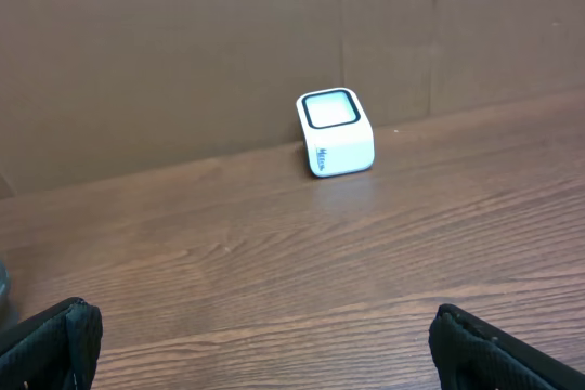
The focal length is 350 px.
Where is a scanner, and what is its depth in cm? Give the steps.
Location: (336, 133)
Edge pixels: (304, 138), (370, 124)
Apparent size = √((370 - 304)² + (138 - 124)²) = 67 px
Actual size ≈ 9.1 cm
Depth = focal length · actual size / apparent size = 350 · 9.1 / 67 = 47.5 cm
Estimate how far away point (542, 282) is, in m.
0.28
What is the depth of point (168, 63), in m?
0.57
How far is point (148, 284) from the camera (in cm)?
36.8
